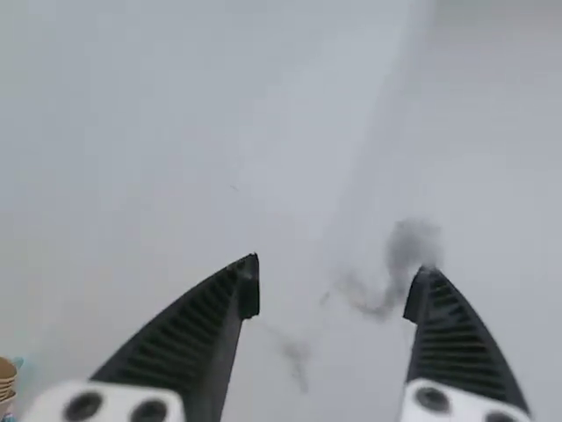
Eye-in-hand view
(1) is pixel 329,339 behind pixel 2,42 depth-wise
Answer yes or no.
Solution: No.
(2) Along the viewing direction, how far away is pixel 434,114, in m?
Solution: Looks like 0.316 m.
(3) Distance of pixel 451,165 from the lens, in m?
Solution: Pixel 451,165 sits about 0.302 m away.
